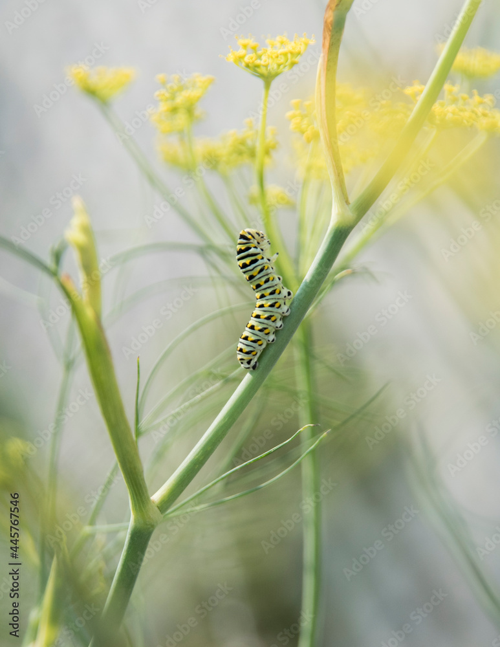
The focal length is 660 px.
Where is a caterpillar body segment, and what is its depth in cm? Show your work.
Location: (263, 296)
Endpoints: (257, 366), (259, 231)
Size in the image = √((259 − 257)² + (366 − 231)²) = 135 px
Physical size ≈ 3.7 cm
Depth = focal length × physical size / size in the image = 660 × 3.7 / 135 = 18.1 cm
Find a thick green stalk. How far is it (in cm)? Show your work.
Location: (254, 376)
Endpoints: (163, 512), (349, 228)
Size in the image = √((349 − 163)² + (512 − 228)²) = 339 px
Physical size ≈ 7.4 cm
Depth = focal length × physical size / size in the image = 660 × 7.4 / 339 = 14.4 cm
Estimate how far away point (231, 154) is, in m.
0.22
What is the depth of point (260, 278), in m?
0.19
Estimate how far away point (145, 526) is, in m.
0.15
